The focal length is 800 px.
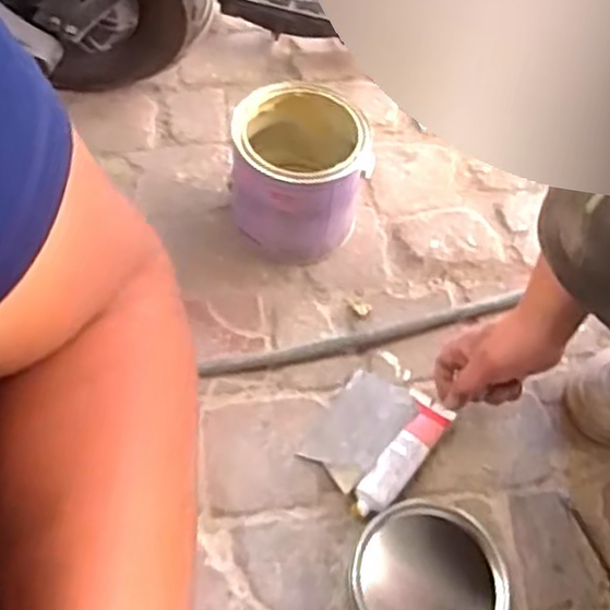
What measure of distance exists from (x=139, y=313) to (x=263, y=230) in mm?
624

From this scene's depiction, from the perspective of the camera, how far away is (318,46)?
1.188m

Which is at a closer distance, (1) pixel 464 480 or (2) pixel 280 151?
(1) pixel 464 480

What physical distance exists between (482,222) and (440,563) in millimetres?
454

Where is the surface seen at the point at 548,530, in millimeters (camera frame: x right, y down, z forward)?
(243, 219, 850)

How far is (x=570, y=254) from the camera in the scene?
58.3 cm

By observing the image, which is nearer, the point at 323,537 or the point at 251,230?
the point at 323,537

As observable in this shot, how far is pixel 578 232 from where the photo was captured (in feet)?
1.855

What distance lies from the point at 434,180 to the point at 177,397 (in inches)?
31.35

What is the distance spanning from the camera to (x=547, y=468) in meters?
0.882

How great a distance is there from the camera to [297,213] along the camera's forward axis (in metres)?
0.959

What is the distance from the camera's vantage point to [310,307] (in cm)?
96.6

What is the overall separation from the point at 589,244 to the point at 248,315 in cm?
47.3

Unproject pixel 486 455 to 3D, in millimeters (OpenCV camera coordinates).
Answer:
(190, 153, 880)

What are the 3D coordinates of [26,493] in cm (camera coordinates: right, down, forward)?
(-10.7, 7.1, 32.3)

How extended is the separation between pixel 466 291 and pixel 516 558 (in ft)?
0.989

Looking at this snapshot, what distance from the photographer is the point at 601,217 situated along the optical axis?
21.57 inches

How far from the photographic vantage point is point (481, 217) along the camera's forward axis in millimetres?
1048

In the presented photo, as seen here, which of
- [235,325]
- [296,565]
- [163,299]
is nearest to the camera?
[163,299]

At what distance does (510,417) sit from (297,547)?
268 millimetres

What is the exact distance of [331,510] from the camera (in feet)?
2.769

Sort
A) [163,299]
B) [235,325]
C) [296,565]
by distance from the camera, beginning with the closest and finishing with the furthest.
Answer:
1. [163,299]
2. [296,565]
3. [235,325]

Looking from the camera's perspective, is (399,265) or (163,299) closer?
(163,299)
